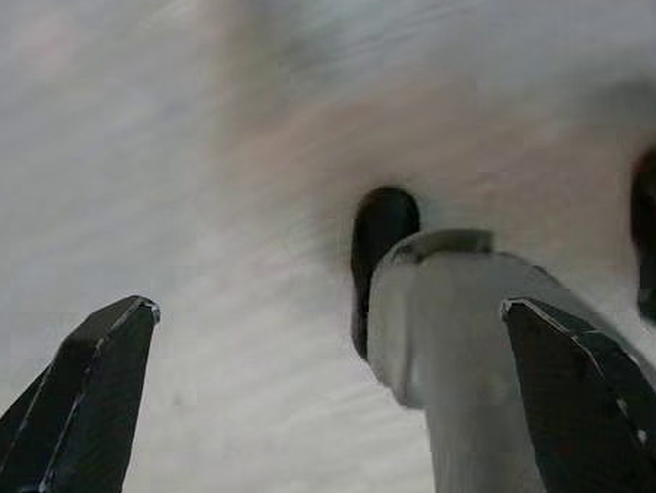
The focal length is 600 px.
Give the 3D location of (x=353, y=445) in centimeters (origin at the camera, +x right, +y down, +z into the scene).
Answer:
(2.8, 22.4, 67.5)

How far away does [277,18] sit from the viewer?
602 mm

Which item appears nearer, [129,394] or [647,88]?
[129,394]

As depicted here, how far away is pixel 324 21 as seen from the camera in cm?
59.8

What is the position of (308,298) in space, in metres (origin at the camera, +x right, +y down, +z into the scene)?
(-0.022, 0.055, 0.639)

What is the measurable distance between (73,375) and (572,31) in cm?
61.4

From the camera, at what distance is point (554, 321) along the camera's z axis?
10.1 centimetres

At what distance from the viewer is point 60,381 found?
0.08 m

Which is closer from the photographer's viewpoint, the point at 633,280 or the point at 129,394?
the point at 129,394

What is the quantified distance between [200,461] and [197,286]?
209 mm

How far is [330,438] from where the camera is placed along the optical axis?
674 millimetres

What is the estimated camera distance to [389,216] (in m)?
0.61

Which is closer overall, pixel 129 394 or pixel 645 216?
pixel 129 394

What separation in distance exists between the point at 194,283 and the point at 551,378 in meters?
0.59

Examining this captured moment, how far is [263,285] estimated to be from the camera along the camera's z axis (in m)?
0.65

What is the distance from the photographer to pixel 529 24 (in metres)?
0.58

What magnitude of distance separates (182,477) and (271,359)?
0.609ft

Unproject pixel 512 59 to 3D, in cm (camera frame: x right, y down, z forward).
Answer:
(18.0, -18.4, 59.0)

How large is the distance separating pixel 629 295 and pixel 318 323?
1.058 feet

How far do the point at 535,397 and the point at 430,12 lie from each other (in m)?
0.55

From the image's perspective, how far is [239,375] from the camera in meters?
0.67
